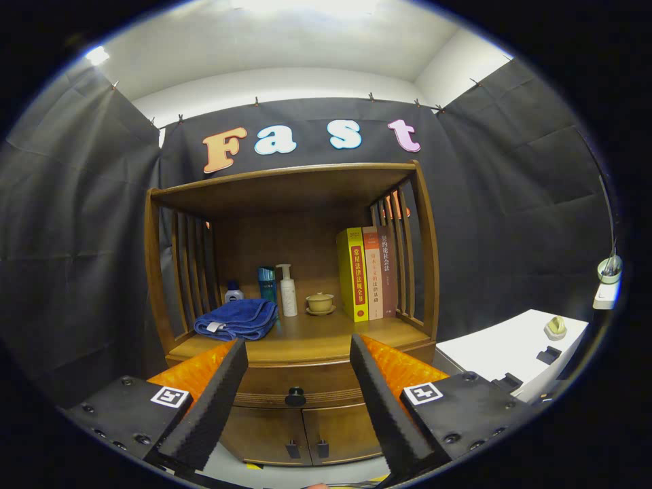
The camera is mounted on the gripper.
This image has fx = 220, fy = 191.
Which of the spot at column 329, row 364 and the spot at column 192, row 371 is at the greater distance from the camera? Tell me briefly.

The spot at column 329, row 364 lies farther out.

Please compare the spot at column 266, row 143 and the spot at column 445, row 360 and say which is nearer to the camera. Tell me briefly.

That's the spot at column 445, row 360.

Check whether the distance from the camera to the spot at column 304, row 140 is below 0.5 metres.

Nope.

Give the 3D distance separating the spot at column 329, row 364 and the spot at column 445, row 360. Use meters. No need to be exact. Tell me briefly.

About 0.37 metres.

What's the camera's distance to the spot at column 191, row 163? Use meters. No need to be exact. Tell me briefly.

Roughly 1.10 metres from the viewpoint.

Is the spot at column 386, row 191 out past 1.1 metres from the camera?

Nope.

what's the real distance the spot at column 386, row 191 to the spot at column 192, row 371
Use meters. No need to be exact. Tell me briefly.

About 0.60 metres apart.

